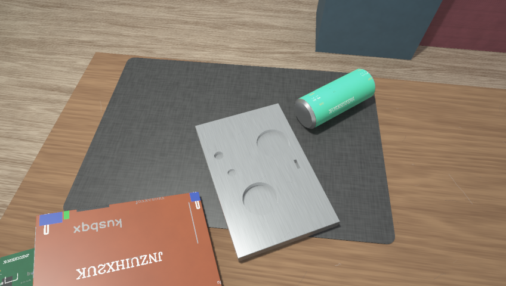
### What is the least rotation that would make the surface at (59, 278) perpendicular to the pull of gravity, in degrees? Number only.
16

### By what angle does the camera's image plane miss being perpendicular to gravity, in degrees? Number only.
34

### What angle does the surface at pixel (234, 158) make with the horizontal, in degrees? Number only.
0

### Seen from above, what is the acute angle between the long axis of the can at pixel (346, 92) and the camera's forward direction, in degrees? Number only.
57

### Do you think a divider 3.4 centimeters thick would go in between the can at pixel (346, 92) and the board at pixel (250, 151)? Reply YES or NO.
NO.

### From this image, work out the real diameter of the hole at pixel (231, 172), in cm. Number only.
1.2

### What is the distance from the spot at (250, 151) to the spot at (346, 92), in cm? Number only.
17.9

